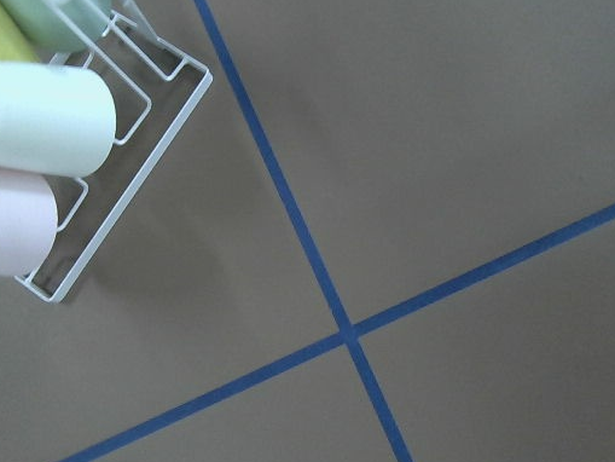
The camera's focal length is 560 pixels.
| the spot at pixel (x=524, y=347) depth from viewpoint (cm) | 40.2 |
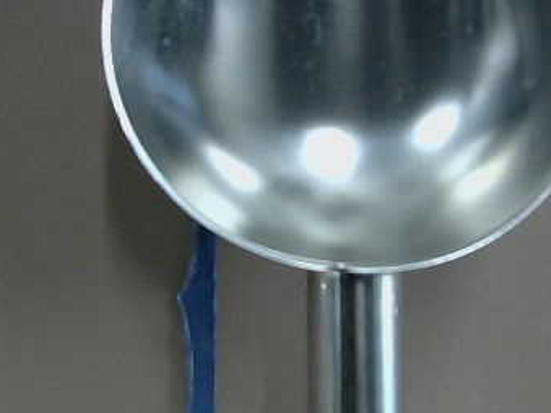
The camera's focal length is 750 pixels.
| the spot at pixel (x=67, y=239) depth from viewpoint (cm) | 19.0 |
